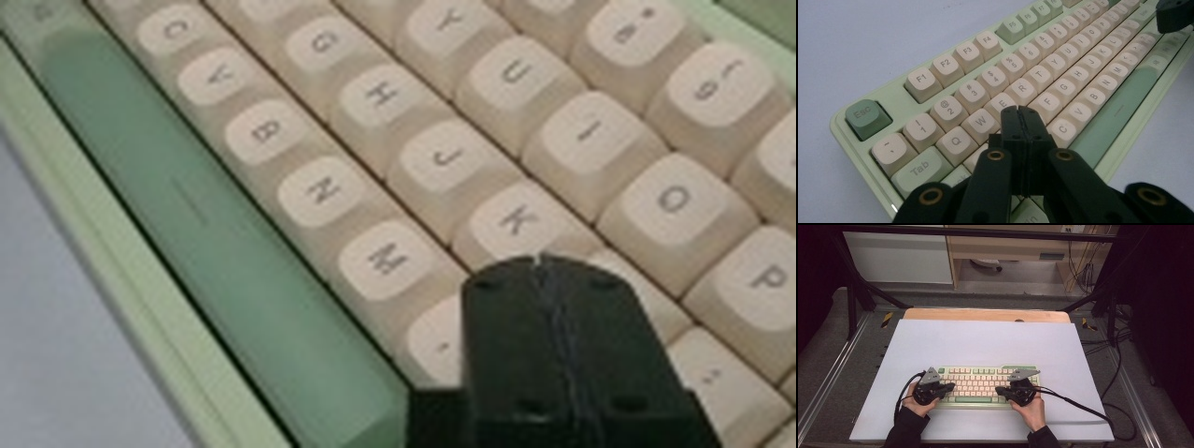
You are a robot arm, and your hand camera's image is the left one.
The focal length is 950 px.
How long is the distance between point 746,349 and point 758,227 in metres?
0.020

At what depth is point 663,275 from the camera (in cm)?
13.7

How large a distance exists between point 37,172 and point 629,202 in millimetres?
117

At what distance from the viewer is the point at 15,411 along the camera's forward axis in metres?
0.185

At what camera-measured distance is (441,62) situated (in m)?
0.170

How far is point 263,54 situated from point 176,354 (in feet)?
0.208

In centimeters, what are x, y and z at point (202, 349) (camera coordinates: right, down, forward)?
(-3.1, 2.1, 15.4)

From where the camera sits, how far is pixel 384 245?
5.90 inches

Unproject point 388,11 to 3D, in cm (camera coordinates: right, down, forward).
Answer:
(-0.1, -4.0, 18.0)

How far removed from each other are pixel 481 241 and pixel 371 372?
26 mm

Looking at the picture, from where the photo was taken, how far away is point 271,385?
144 millimetres

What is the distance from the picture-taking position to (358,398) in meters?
0.137

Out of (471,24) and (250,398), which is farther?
(471,24)

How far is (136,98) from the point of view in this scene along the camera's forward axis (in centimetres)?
18.6

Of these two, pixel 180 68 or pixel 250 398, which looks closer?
pixel 250 398

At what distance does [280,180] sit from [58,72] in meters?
0.062

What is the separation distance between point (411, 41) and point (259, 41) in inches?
1.28

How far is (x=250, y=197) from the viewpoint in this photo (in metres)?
0.171

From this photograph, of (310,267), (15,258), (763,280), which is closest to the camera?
(763,280)

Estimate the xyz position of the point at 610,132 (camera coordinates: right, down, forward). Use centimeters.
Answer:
(3.4, -1.4, 14.9)

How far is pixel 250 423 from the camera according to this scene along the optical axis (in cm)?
14.4

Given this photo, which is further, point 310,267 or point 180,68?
point 180,68

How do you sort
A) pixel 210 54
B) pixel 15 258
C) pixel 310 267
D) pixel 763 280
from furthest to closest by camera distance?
pixel 15 258 → pixel 210 54 → pixel 310 267 → pixel 763 280
